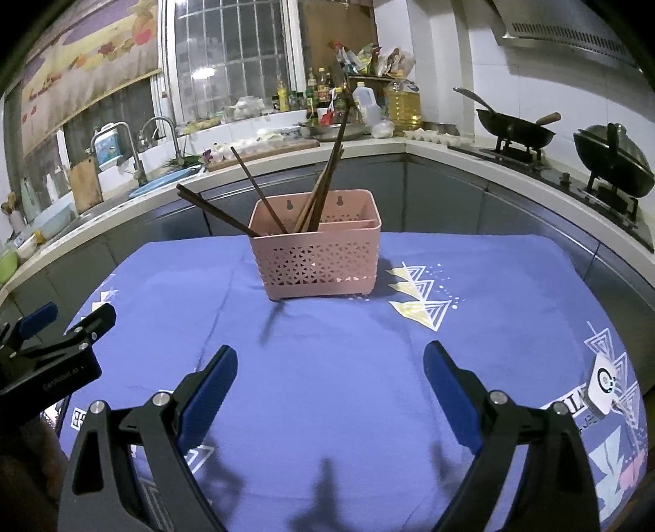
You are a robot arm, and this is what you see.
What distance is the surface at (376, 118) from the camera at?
Depth: 38.3 in.

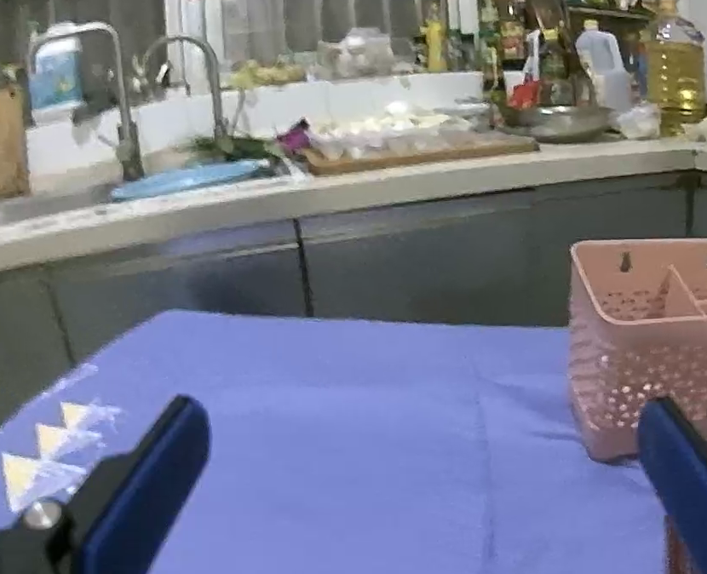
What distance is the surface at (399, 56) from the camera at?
Depth: 49.4 in.

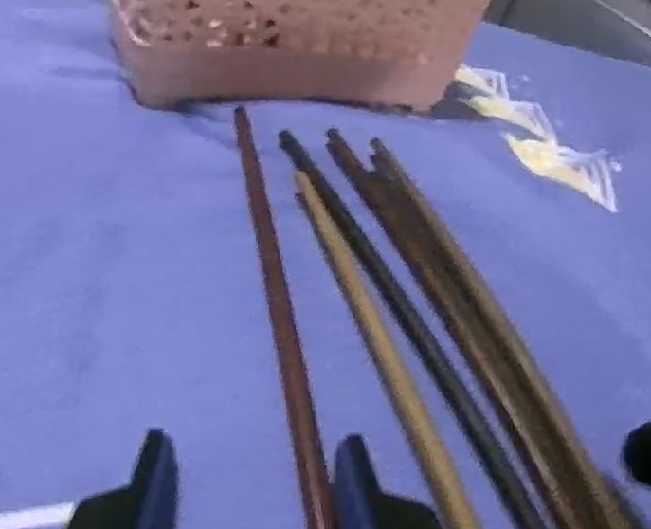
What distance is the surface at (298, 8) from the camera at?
Depth: 8.3 in.

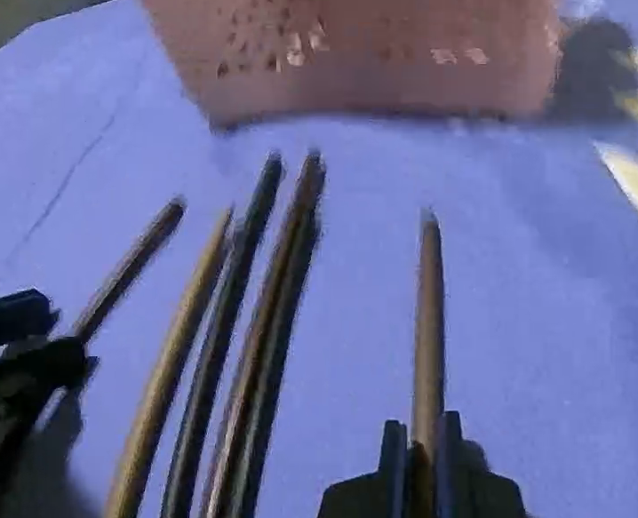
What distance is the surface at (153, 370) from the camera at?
Depth: 6.5 in.

